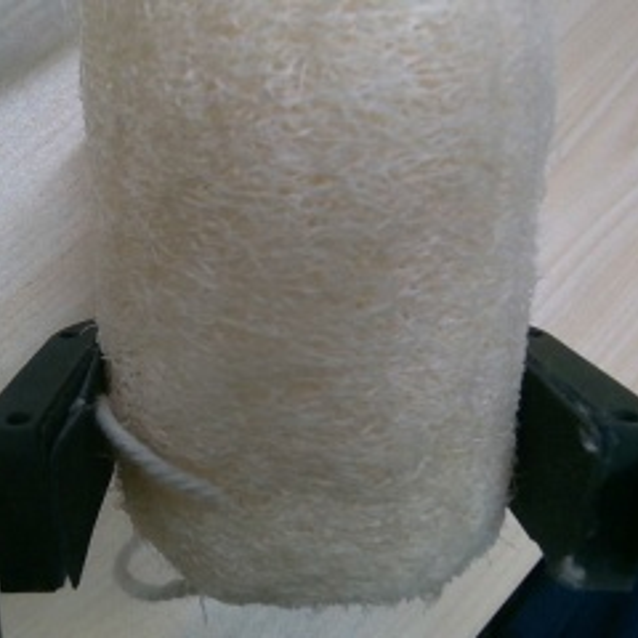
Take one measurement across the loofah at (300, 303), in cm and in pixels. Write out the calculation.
Real size ≈ 5.3 cm
Opposite edges: (97, 303), (530, 303)
Apparent size = 530 − 97 = 433 px
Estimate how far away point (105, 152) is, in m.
0.064
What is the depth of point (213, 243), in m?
0.060
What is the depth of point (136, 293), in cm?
6.7
